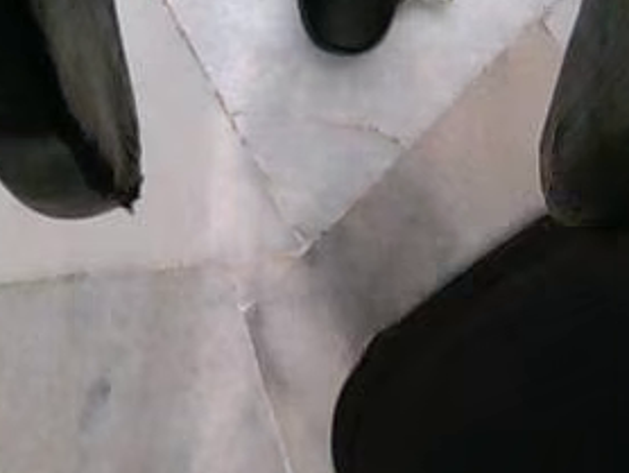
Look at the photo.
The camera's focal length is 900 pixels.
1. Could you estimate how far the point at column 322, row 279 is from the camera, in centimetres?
approximately 64.5 centimetres
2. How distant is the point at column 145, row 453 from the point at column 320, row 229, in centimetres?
approximately 20.7 centimetres
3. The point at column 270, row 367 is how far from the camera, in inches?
approximately 25.6 inches
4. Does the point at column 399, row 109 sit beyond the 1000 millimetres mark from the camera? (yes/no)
no
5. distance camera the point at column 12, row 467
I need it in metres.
approximately 0.646 metres
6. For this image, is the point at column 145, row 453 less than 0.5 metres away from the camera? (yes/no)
no
